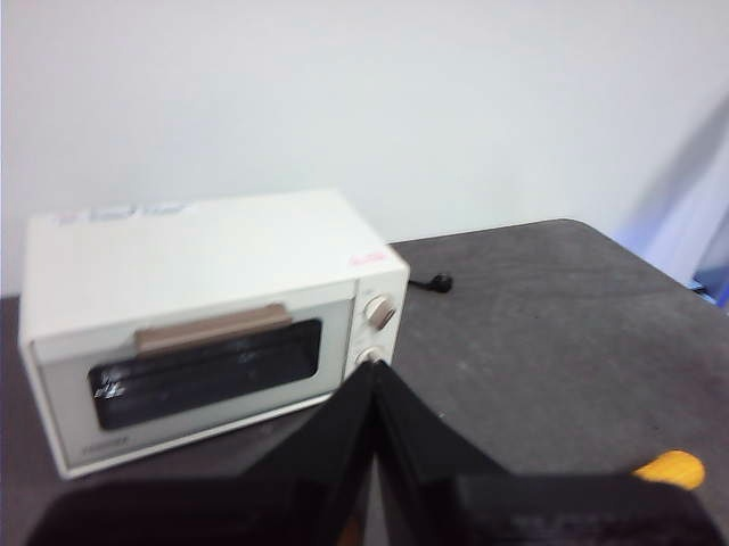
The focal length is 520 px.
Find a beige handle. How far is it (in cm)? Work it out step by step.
Position in the image: (226, 327)
Edges: (135, 344), (288, 314)
Apparent size = √((288 − 135)² + (344 − 314)²) = 156 px
Actual size ≈ 13.1 cm
Depth = focal length × actual size / apparent size = 520 × 13.1 / 156 = 43.7 cm
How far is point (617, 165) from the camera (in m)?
1.182
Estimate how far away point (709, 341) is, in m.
0.865
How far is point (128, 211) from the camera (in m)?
0.577
